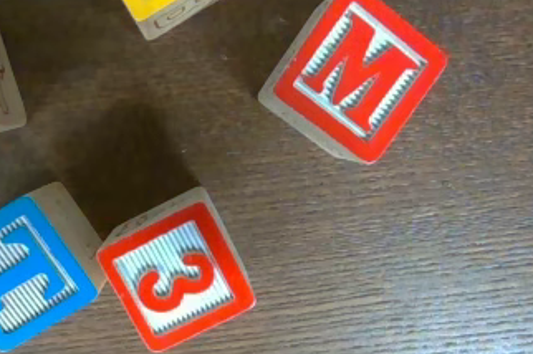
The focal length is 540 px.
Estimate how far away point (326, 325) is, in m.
0.170
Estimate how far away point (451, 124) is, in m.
0.157
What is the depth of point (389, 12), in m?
0.120
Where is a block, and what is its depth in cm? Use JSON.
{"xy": [356, 73], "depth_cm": 12.3}
